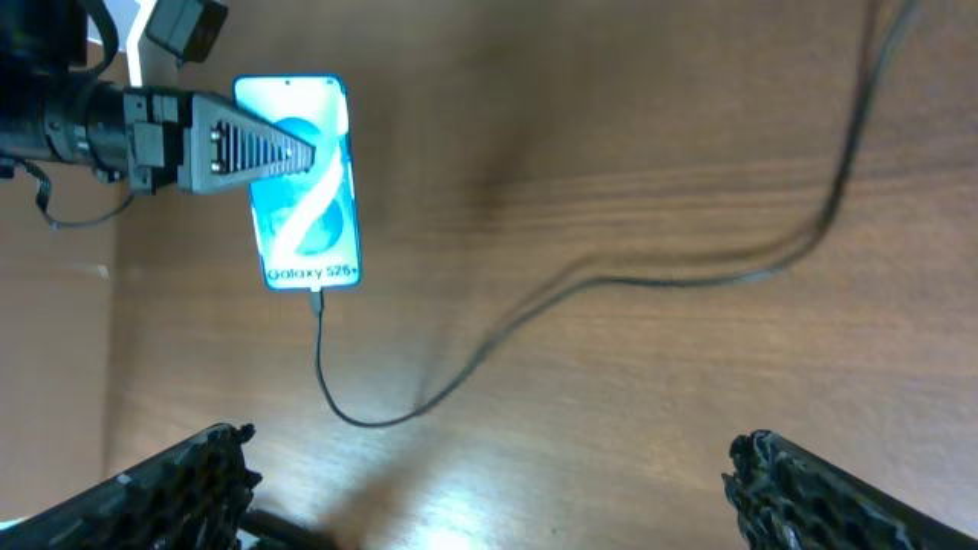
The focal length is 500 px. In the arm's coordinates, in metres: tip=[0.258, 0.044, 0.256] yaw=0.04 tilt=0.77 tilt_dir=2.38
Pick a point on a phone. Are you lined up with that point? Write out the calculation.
Phone: pixel (303, 203)
Going straight down, the gripper lands at: (720, 363)
Error right in the image ~ -0.264 m
Error up in the image ~ 0.112 m
Image right, in the arm's axes = (cos(yaw), sin(yaw)) = (cos(0.04), sin(0.04)) = (0.999, 0.040)
Image up, in the arm's axes = (-sin(yaw), cos(yaw)) = (-0.040, 0.999)
Move = error right * image right + error up * image up = -0.264 * (0.999, 0.040) + 0.112 * (-0.040, 0.999) = (-0.268, 0.101) m
New position = tip + move = (0.258, 0.044) + (-0.268, 0.101) = (-0.010, 0.145) m
Length of the move = sqrt((-0.268)**2 + 0.101**2) = 0.286 m
Lined up (within 0.02 m)? 0.286 >= 0.02, so no
